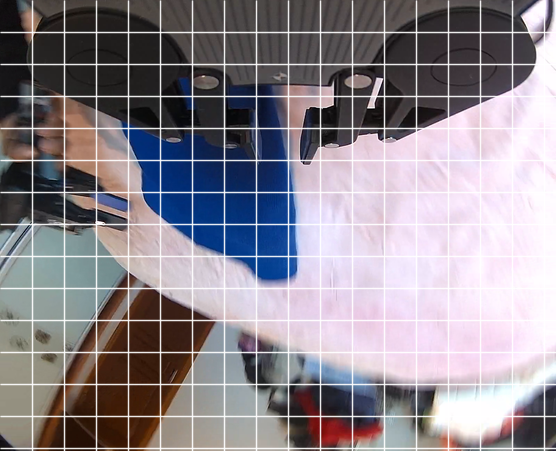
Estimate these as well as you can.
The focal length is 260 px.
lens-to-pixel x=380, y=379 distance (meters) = 0.70
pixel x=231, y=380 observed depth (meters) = 2.07
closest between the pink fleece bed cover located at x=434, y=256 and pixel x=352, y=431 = pink fleece bed cover located at x=434, y=256
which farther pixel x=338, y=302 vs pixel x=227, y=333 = pixel x=227, y=333
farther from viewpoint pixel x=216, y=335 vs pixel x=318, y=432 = pixel x=216, y=335
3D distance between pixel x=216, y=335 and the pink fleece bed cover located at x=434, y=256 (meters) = 2.52
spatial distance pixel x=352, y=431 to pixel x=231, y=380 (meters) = 1.23
